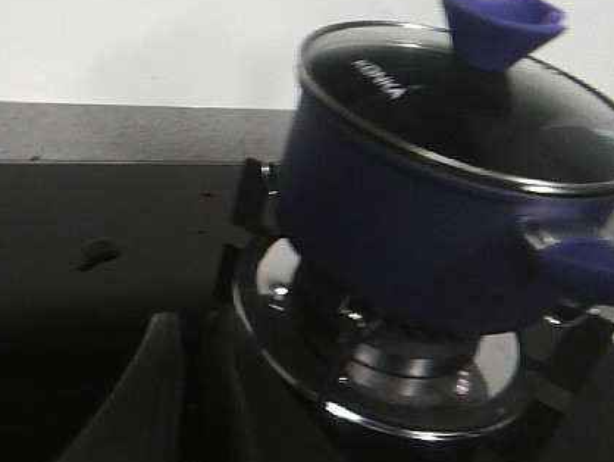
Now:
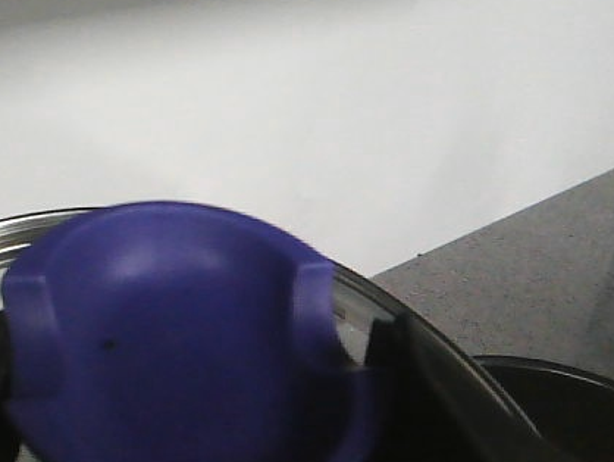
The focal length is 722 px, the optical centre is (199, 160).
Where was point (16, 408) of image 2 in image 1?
on the gripper
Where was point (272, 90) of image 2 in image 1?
out of view
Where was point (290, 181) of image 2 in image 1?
out of view
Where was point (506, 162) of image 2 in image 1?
[572, 49]
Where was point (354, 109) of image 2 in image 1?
out of view
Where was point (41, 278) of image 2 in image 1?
moved
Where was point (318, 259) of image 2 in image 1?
moved
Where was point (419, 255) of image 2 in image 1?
hidden
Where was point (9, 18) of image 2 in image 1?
out of view
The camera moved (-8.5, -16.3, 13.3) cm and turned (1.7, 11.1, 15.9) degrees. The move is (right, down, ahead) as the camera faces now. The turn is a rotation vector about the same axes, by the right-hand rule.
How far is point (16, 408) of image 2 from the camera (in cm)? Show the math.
In image 1: it moves with the camera, so can't triangulate
Estimated depth ≈ 10.2 cm
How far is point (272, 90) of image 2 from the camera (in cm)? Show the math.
In image 1: out of view, so can't triangulate
Estimated depth ≈ 44.0 cm
